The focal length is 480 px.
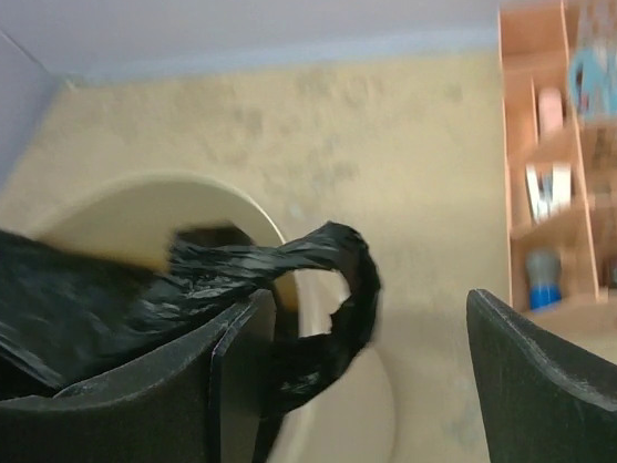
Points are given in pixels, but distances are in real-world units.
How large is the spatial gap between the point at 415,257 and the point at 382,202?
0.082 meters

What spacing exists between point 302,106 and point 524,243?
0.363 metres

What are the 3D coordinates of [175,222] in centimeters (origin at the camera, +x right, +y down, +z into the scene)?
(-8.7, -0.6, 33.7)

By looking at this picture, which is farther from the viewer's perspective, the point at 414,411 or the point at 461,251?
the point at 461,251

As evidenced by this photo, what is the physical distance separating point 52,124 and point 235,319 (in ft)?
2.881

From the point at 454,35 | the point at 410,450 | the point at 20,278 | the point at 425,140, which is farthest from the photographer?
the point at 454,35

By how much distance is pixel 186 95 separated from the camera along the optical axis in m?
0.769

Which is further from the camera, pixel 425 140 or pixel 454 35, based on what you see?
pixel 454 35

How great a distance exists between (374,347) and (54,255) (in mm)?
280

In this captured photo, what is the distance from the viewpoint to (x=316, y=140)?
62.0 centimetres

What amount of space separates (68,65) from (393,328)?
767 millimetres

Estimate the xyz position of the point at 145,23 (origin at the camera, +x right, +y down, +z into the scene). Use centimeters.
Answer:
(-23.7, -30.8, 76.0)

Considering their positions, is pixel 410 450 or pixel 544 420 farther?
pixel 410 450

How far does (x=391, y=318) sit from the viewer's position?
46.6 centimetres

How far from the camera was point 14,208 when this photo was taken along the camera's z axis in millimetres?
792

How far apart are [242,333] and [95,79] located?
0.894 m

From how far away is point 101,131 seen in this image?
808 millimetres

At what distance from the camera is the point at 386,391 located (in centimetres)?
40.8

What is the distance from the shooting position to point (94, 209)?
0.330m

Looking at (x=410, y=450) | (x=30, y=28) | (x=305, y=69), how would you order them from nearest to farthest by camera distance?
1. (x=410, y=450)
2. (x=305, y=69)
3. (x=30, y=28)

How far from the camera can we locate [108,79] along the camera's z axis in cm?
87.4

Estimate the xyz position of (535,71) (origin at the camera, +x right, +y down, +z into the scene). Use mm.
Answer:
(221, -156, 447)

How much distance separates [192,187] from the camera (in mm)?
306
